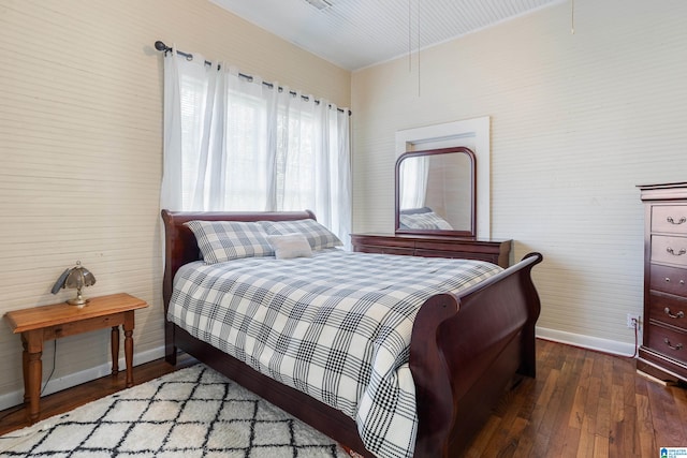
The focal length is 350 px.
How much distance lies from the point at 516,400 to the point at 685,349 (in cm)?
114

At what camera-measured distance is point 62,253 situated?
2.24 m

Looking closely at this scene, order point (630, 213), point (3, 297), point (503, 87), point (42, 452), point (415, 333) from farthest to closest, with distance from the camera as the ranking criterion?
point (503, 87) → point (630, 213) → point (3, 297) → point (42, 452) → point (415, 333)

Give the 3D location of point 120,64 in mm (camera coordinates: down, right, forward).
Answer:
(-1175, -1593, 2473)

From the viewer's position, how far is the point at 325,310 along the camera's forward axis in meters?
1.56

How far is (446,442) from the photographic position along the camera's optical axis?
121 centimetres

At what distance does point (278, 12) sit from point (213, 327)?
2856mm

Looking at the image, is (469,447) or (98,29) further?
(98,29)

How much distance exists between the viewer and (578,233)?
9.80 feet

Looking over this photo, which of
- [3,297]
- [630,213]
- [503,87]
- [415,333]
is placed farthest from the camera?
[503,87]

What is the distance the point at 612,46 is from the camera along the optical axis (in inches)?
110

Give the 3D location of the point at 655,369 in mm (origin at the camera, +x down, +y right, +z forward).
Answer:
(945, 2095, 2322)

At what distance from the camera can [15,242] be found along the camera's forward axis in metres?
2.06

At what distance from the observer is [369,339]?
53.4 inches

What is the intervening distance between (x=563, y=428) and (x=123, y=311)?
260 cm

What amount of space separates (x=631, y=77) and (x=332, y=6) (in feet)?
8.36

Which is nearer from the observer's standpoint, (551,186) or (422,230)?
(551,186)

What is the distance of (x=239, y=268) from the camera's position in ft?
7.59

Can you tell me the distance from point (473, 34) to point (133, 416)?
4220 millimetres

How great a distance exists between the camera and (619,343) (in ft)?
9.26

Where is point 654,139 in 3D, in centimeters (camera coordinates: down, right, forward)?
(-68, 237, 264)

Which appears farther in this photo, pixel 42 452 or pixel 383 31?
pixel 383 31

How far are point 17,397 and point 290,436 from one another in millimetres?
1742
